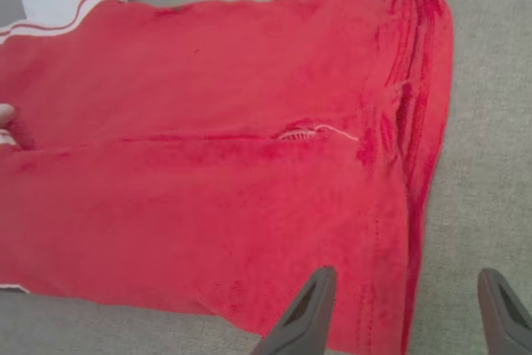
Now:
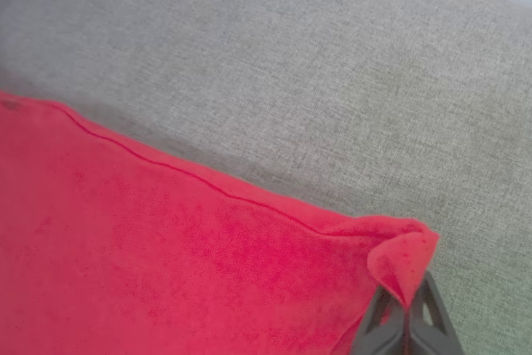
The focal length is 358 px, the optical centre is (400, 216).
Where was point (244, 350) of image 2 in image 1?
[318, 136]
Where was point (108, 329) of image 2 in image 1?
[225, 149]
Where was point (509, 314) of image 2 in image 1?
[502, 83]
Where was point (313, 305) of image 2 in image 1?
[359, 100]
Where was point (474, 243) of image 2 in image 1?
[465, 52]
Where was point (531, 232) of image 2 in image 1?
[506, 36]
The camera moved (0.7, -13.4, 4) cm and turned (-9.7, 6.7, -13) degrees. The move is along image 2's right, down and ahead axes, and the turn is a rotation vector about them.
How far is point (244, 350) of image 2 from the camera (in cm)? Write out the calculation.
In image 1: (318, 136)
Lens distortion: small
Without the rotation = (318, 136) rotated by (9.7, -6.7, 13) degrees = (296, 42)
Disparity in y = 42 - 350 = -308 px
Pixels from centre = 42 - 216 = -174 px
Depth = (focal length × move down - pixels from centre × move ahead) / disparity = (358 × (-13.4) - (-174) × 4) / (-308) = (-4797.2 - (-696)) / (-308) = -4101.2 / (-308) = 13.3 cm
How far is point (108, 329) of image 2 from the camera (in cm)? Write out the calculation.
In image 1: (225, 149)
Lens distortion: too large to triangulate
Depth by eye ≈ 13.2 cm
